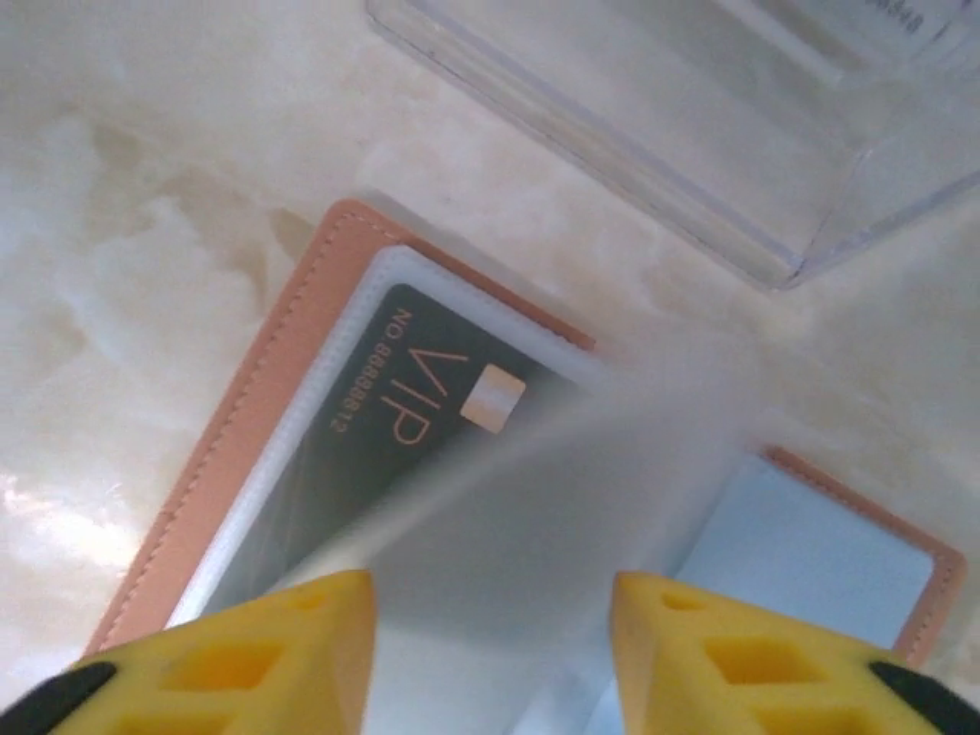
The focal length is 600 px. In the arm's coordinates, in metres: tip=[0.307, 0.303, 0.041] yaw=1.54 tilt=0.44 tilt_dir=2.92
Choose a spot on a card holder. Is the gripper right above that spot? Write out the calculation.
Card holder: pixel (253, 391)
Spot straight below the gripper: (480, 548)
Error right in the image: about -0.045 m
Error up in the image: about 0.032 m
Image right, in the arm's axes = (cos(yaw), sin(yaw)) = (cos(1.54), sin(1.54)) = (0.031, 1.000)
Image up, in the arm's axes = (-sin(yaw), cos(yaw)) = (-1.000, 0.031)
Move = error right * image right + error up * image up = -0.045 * (0.031, 1.000) + 0.032 * (-1.000, 0.031) = (-0.033, -0.044) m
Target = tip + move = (0.307, 0.303) + (-0.033, -0.044) = (0.274, 0.259) m
Length of the move = sqrt((-0.033)^2 + (-0.044)^2) = 0.055 m
Lined up (within 0.02 m)? 0.055 >= 0.02, so no
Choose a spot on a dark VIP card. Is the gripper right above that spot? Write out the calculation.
Dark VIP card: pixel (385, 415)
Spot straight below the gripper: (480, 548)
Error right in the image: about -0.019 m
Error up in the image: about 0.027 m
Image right, in the arm's axes = (cos(yaw), sin(yaw)) = (cos(1.54), sin(1.54)) = (0.031, 1.000)
Image up, in the arm's axes = (-sin(yaw), cos(yaw)) = (-1.000, 0.031)
Move = error right * image right + error up * image up = -0.019 * (0.031, 1.000) + 0.027 * (-1.000, 0.031) = (-0.028, -0.018) m
Target = tip + move = (0.307, 0.303) + (-0.028, -0.018) = (0.279, 0.285) m
Length of the move = sqrt((-0.028)^2 + (-0.018)^2) = 0.033 m
Lined up (within 0.02 m)? 0.033 >= 0.02, so no
